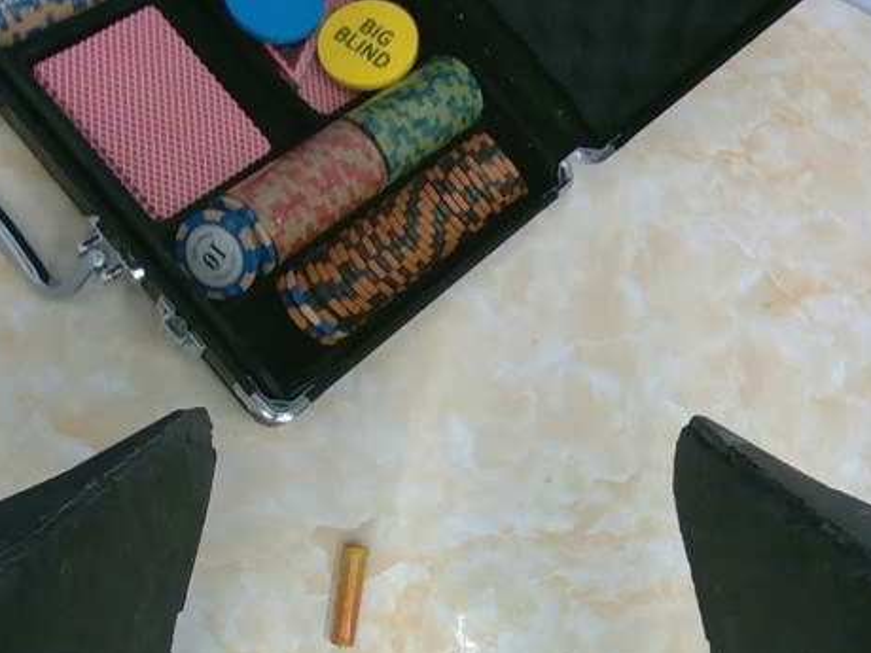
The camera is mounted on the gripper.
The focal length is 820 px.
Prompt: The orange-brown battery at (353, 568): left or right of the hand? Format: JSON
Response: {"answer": "left"}

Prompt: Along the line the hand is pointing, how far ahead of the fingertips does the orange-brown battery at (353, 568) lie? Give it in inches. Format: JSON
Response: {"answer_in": 2.9}

